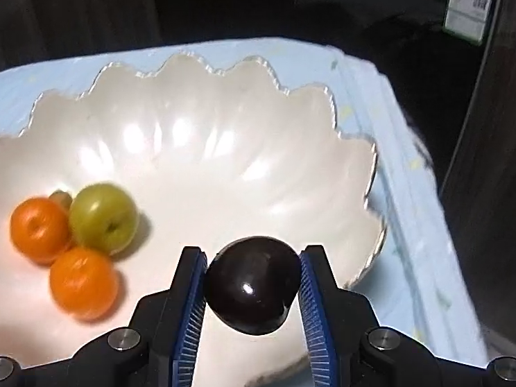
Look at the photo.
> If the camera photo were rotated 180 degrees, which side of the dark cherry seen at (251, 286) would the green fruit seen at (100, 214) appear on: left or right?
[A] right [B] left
A
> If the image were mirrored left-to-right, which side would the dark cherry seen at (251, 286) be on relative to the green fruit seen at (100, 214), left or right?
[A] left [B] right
A
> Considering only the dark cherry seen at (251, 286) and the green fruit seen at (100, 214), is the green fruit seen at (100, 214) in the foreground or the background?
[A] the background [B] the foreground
A
